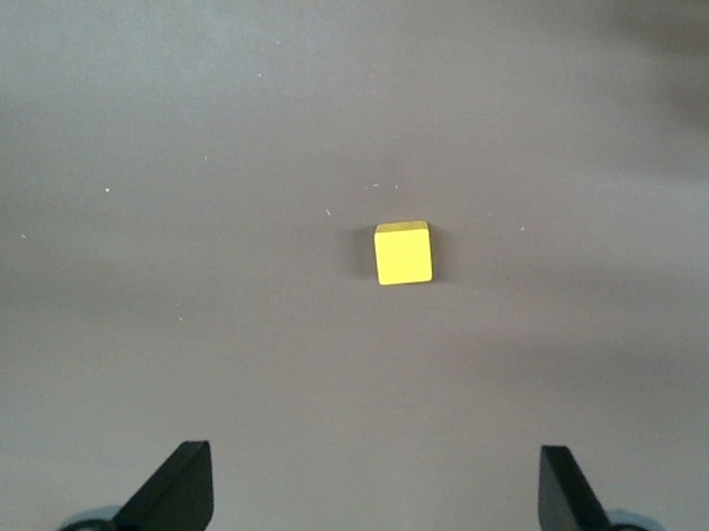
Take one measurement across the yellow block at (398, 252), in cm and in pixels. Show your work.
Physical size: about 4.8 cm
Opposite edges: (375, 255), (428, 250)
Size in pixels = sqrt((428 - 375)^2 + (255 - 250)^2) = 53 px
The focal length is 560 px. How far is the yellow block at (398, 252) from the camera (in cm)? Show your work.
Distance = focal length * physical size / size in pixels = 560 * 4.8 / 53 = 50.7 cm
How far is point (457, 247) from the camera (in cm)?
55.8
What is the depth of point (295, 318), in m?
0.577
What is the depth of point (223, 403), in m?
0.600
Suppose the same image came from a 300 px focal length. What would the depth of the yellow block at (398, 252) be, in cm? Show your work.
Distance = focal length * physical size / size in pixels = 300 * 4.8 / 53 = 27.2 cm
